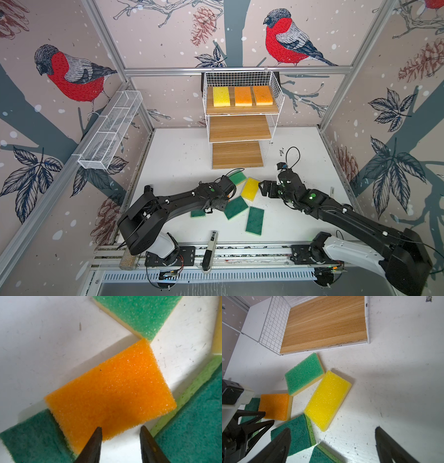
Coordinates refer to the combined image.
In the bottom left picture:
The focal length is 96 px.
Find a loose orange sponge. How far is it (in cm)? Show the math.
Location: (110, 389)
Edges: (59, 426), (161, 372)
Apparent span = sqrt((161 - 59)^2 + (426 - 372)^2) = 115 px
True span ≈ 11.5 cm
Depth = focal length * true span / apparent span = 96 * 11.5 / 115 = 9.6 cm
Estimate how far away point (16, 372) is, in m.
0.12
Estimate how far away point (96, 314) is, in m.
0.11
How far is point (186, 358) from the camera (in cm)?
10.1
